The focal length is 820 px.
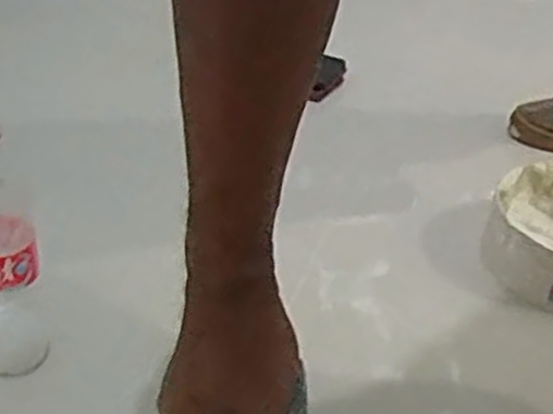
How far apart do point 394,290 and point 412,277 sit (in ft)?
0.099

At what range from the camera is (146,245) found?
783 mm

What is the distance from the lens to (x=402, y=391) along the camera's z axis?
690 millimetres

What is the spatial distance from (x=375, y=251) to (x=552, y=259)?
0.172 meters

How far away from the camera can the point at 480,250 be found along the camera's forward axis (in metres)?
0.862

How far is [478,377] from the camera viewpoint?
0.708 meters

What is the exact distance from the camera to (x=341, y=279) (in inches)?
31.82

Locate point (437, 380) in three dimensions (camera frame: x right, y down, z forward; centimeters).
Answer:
(13.4, 14.8, 70.3)

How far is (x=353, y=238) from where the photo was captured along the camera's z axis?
2.886 feet

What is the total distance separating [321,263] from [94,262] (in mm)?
233

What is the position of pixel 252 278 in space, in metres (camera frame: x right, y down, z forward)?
(-0.014, 0.041, 0.459)

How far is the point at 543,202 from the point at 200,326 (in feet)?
1.846

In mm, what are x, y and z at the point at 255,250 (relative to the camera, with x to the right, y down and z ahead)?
(-13, 25, 460)

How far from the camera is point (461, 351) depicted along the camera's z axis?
731 mm

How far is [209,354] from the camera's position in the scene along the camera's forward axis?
446 mm

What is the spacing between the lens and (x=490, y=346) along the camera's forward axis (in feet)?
2.429
